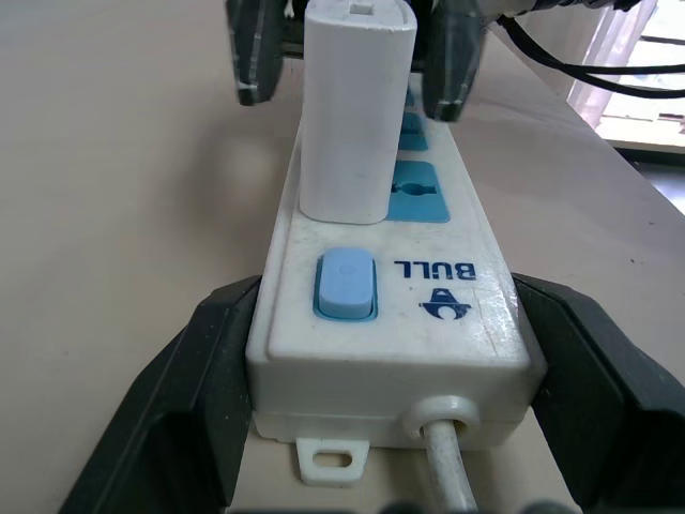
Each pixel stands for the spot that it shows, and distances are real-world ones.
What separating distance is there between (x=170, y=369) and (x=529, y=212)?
16.9 cm

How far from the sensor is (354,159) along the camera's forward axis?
3.87 inches

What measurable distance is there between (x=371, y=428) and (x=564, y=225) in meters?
0.139

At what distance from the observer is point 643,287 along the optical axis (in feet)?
0.518

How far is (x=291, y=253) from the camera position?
0.331ft

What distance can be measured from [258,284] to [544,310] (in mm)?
62

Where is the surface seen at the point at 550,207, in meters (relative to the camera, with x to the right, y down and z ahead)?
(0.096, -0.023, 0.193)

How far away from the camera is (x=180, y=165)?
0.179m

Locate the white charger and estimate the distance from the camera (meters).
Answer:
[353,119], 0.092 meters

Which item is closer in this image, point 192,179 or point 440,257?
point 440,257

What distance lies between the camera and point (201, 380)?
0.210 feet

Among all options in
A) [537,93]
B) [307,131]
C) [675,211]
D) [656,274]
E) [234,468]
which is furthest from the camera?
[537,93]

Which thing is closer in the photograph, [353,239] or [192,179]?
[353,239]

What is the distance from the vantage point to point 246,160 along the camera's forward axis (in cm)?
18.9

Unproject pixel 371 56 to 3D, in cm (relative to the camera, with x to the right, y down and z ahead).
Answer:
(0.6, -4.0, 8.4)

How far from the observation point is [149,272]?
0.132 meters

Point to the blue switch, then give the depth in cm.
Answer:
[345,285], 8.9 cm

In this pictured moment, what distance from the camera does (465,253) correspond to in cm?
10.4

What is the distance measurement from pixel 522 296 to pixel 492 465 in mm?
43
